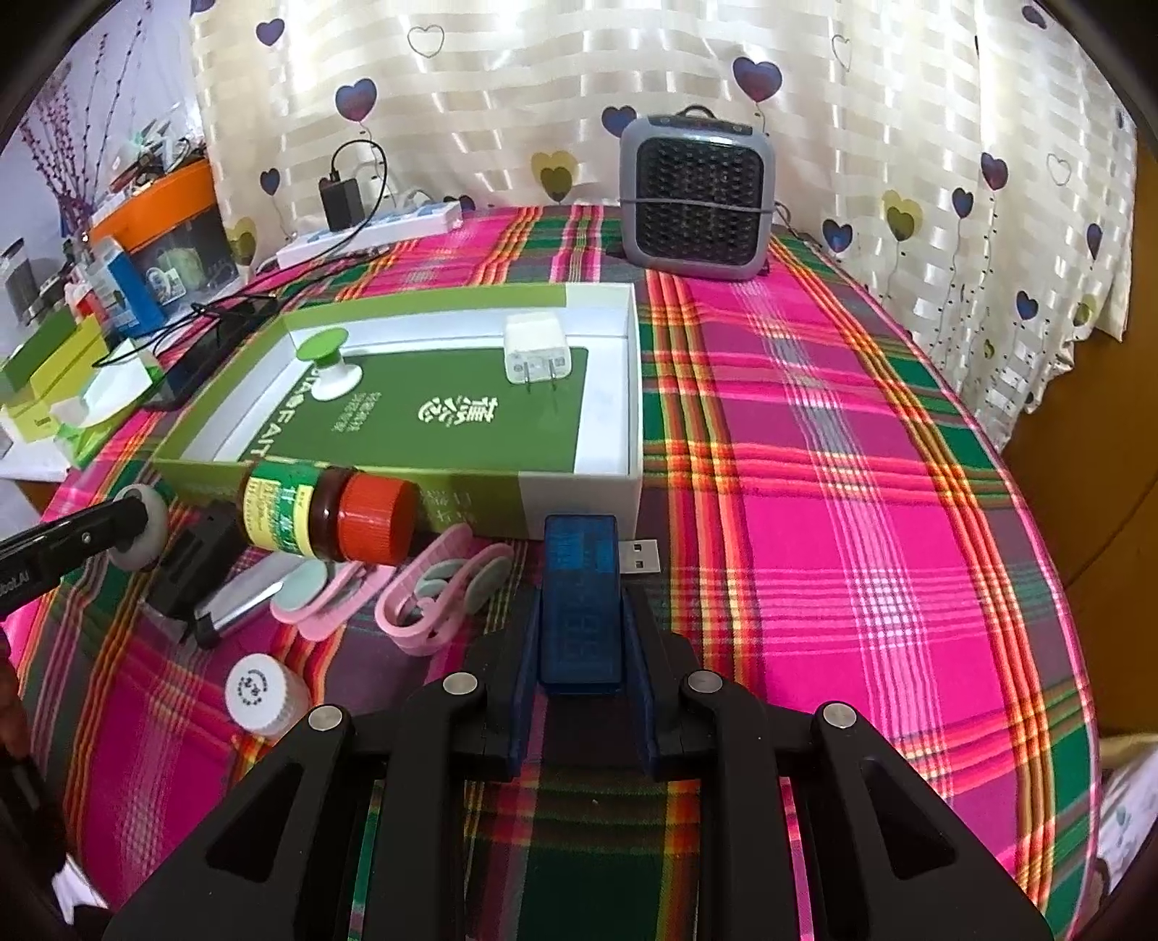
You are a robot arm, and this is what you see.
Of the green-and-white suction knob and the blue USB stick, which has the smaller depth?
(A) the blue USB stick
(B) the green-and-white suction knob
A
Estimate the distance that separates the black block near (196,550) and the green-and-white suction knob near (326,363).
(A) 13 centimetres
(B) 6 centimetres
A
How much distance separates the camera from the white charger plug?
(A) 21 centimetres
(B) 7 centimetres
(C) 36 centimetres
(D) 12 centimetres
A
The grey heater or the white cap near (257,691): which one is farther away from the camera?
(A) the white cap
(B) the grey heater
B
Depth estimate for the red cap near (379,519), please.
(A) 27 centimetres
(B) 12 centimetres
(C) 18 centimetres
B
